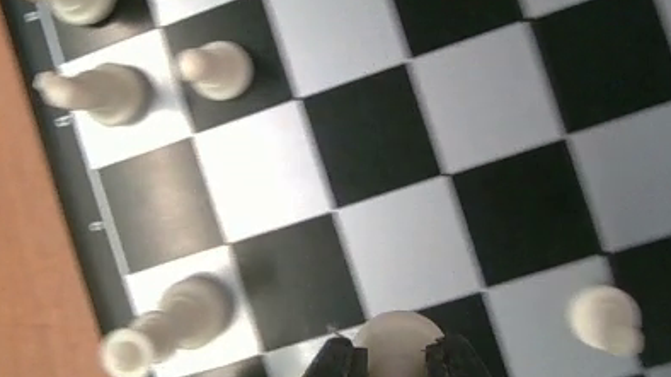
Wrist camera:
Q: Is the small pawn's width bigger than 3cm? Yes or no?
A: No.
